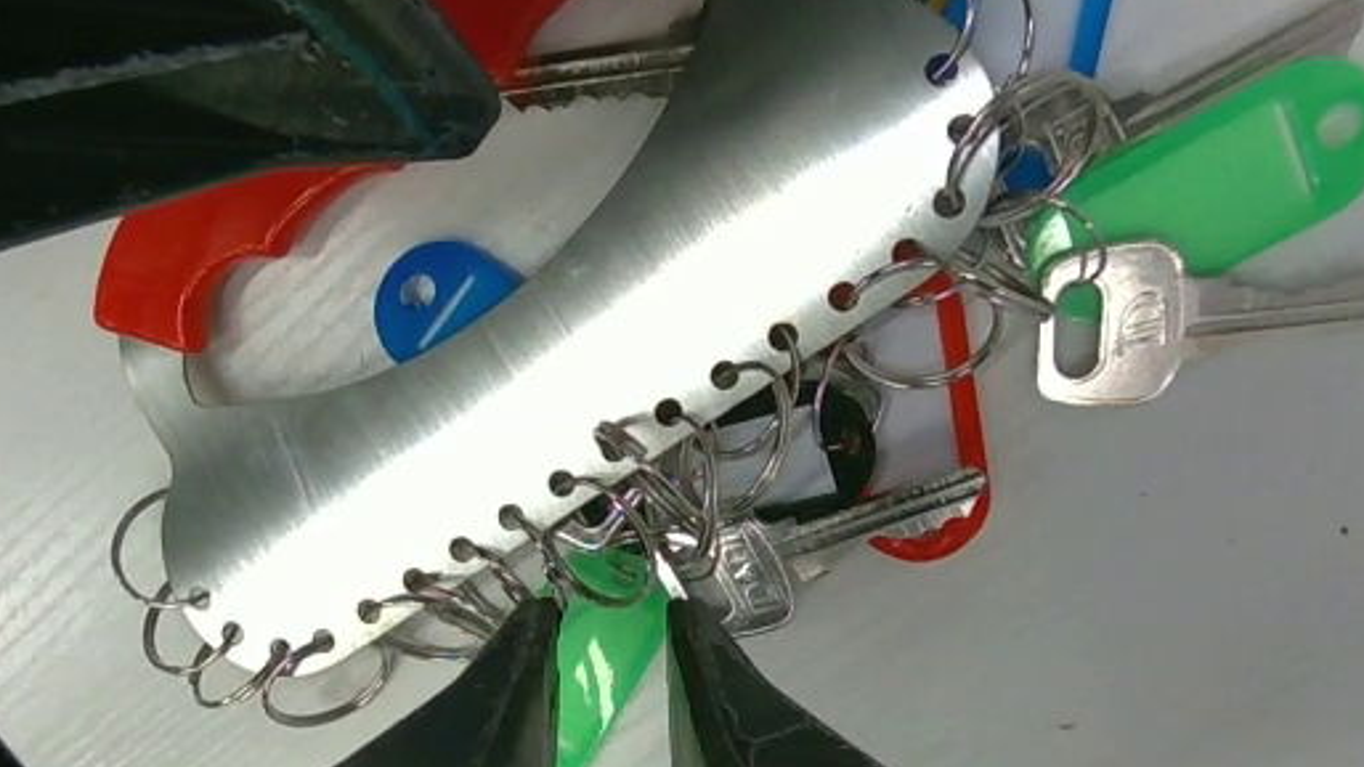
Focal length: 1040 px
[request] Were this image turned on its side clockwise, would the green-tagged key at (1291, 149) be shown above or below the green tag at (606, 648)?
[reply] Below
[request] Looking at a see-through print of this image from the printed side, is the green-tagged key at (1291, 149) to the left or right of the green tag at (606, 648)?
[reply] Right
